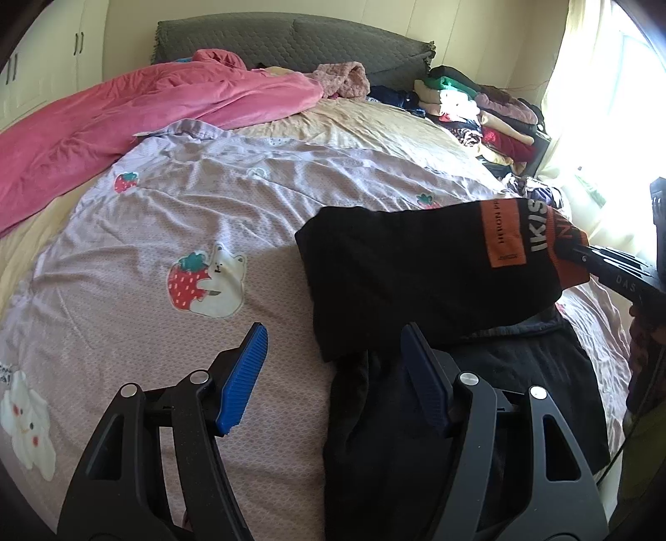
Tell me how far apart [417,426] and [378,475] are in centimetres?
5.3

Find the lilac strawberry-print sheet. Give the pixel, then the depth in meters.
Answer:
(200, 200), 0.321 meters

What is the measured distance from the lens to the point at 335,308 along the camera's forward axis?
211 mm

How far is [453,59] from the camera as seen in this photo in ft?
5.056

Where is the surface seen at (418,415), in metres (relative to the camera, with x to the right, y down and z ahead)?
(0.070, 0.122, 0.173)

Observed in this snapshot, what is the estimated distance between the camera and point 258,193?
0.347 metres

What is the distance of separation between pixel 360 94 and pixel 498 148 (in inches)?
38.76

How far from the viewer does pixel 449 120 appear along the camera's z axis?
1320mm

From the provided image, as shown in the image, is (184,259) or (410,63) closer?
(184,259)

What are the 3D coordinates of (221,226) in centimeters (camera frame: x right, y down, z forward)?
(-13.0, -4.6, 28.0)

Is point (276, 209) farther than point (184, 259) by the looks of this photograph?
Yes

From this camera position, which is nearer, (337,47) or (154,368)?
(154,368)

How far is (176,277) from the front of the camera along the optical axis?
0.230 m

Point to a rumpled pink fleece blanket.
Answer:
(125,112)

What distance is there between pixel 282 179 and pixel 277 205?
0.070 metres

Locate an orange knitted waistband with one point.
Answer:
(570, 270)

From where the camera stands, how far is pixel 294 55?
1.339 metres

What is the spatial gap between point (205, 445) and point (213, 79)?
0.918m

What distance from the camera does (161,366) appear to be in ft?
0.544

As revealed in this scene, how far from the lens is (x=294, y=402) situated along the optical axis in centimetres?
17.4
